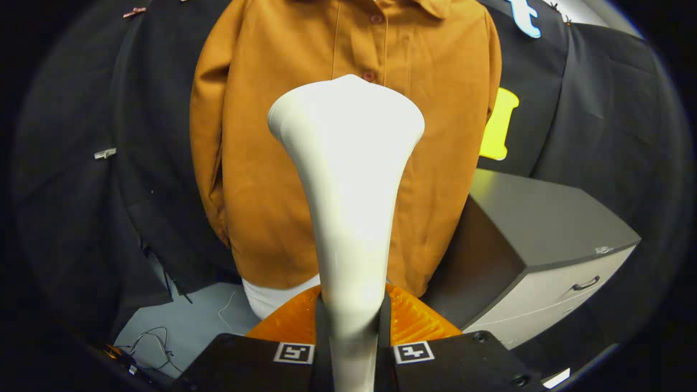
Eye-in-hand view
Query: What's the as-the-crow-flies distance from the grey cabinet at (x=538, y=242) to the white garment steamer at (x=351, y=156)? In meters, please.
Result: Approximately 0.257 m
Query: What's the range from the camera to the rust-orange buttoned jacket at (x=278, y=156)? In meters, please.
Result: Approximately 0.291 m
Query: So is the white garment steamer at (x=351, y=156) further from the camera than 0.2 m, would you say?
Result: No
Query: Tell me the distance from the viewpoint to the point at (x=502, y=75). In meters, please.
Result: Approximately 0.603 m
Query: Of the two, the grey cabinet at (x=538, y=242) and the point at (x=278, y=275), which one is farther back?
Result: The point at (x=278, y=275)
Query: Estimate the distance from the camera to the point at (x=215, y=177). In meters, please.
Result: Approximately 0.327 m
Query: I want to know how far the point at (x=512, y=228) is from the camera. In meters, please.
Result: Approximately 0.236 m
